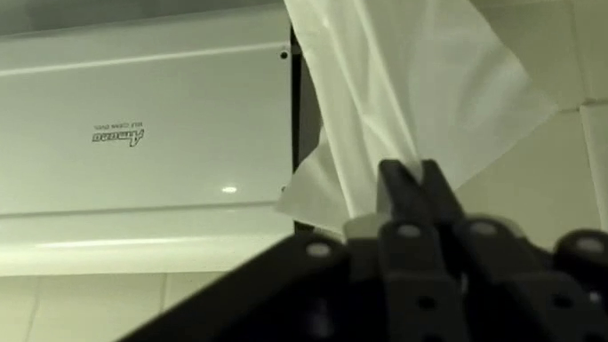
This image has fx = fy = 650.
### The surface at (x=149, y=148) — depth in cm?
About 43.8 centimeters.

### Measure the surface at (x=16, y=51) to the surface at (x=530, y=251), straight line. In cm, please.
About 44.7 centimeters.

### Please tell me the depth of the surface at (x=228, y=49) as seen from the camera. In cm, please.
Roughly 43.8 centimeters.

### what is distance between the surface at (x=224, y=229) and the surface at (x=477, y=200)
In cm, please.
Looks like 20.9 centimeters.

